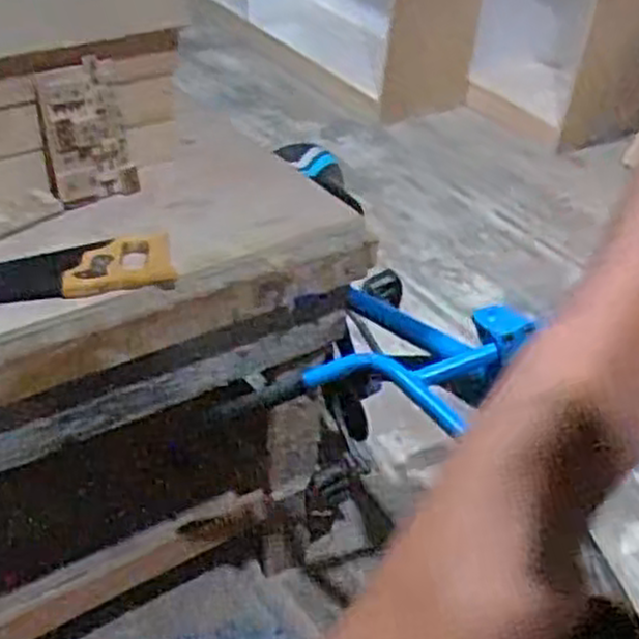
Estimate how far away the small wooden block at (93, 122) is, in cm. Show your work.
Opposite edges: (67, 66), (98, 199)
True size ≈ 18.7 cm
Size in the image = sqrt((98 - 67)^2 + (199 - 66)^2) = 137 px
Focal length ≈ 830 px
Distance from the camera = focal length * true size / size in the image = 830 * 18.7 / 137 = 113.3 cm
